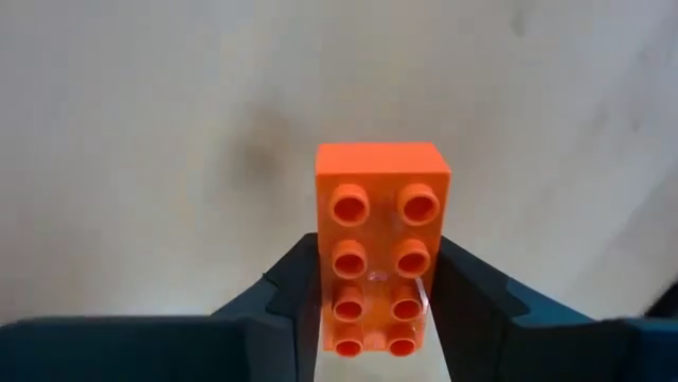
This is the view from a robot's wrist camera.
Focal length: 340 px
> Does the width of the orange-red block exceed 80mm? Answer yes or no.
No
> Whats the length of the orange-red block
No need to be exact.
62mm
> Estimate the camera's range to the orange-red block. No need to be exact.
81mm
